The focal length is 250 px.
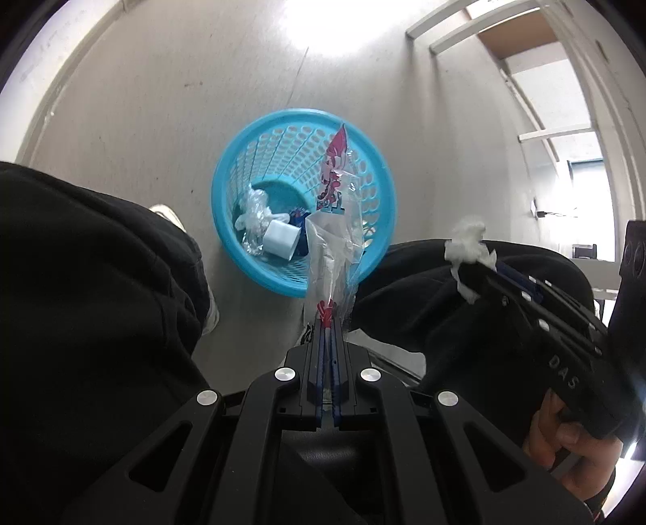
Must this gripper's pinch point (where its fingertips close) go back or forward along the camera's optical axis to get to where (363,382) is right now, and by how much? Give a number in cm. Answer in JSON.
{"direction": "back", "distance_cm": 5.4}

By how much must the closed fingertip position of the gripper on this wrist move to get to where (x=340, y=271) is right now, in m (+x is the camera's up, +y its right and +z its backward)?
(0.033, 0.008, 0.002)

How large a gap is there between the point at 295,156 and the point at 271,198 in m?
0.123

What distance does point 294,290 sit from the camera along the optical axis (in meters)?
0.301

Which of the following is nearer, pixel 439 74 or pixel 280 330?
pixel 280 330

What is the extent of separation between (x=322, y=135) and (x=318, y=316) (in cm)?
31.4

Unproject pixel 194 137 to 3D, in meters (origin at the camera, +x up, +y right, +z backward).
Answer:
(0.292, -0.293, -0.443)

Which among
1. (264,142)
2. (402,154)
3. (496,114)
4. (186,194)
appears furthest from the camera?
(496,114)

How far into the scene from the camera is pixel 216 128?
46.1 centimetres

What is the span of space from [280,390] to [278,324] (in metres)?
0.503

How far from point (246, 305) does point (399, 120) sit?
0.711m

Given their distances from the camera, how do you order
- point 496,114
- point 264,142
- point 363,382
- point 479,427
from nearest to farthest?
point 479,427 → point 363,382 → point 264,142 → point 496,114

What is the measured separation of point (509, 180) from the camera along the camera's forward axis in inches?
40.68

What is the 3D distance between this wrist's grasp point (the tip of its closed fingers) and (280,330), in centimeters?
45.6

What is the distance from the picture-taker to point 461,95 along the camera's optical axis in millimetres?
835

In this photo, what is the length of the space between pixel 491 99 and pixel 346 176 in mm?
1629

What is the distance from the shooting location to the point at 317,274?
130mm

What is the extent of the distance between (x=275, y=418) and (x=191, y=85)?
673 millimetres

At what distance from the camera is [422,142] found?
72.0 cm

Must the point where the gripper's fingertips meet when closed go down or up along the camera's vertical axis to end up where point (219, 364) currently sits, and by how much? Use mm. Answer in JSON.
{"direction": "down", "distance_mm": 187}

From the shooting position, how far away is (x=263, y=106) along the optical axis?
50.0 cm

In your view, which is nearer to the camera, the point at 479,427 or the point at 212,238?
the point at 479,427

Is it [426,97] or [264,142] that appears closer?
[264,142]

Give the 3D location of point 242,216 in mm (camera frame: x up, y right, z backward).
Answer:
(99, -160, -452)

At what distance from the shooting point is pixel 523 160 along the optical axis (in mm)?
1177

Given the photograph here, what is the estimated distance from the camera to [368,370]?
82 mm

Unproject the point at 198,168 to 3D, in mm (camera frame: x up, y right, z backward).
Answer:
(216, -276, -458)
